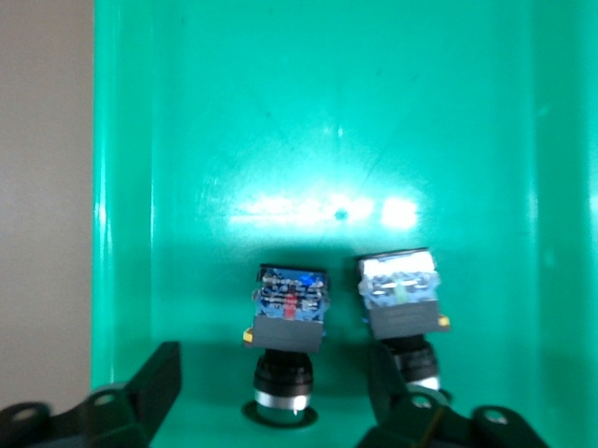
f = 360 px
camera range to the point at (255, 98): 20.4 centimeters
the tray @ (309, 120) camera distance: 20.3 centimeters
the point at (185, 118) camera depth: 20.5 centimeters
the point at (58, 51) distance from viewpoint: 21.0 centimeters
the point at (469, 383) z distance from camera: 19.4 centimeters
the point at (169, 121) range from camera: 20.5 centimeters
camera depth of the point at (277, 127): 20.3 centimeters
the point at (363, 129) observed depth: 20.2 centimeters
